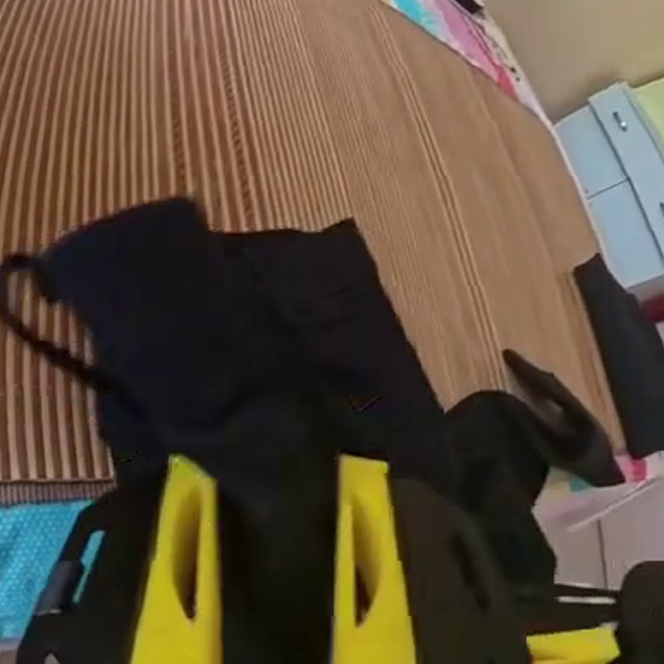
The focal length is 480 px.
Range to the surface at x=47, y=234? (Unit: metres) Round it.
0.27 m.
distance camera the surface at x=55, y=66
(Unit: metres) Round it.
0.32 m.
Camera-wise, the surface at x=183, y=119 or the surface at x=640, y=221, which is closer?
The surface at x=183, y=119.
Find which of the surface at x=47, y=420 and the surface at x=575, y=141 lies farther from the camera.
The surface at x=575, y=141.
Estimate how far from the lens the surface at x=386, y=645 is. (Unit: metres) Round it.
0.07 m.
Distance from the surface at x=47, y=234 to the surface at x=55, y=66? (Unit: metres) Round it.
0.17 m.
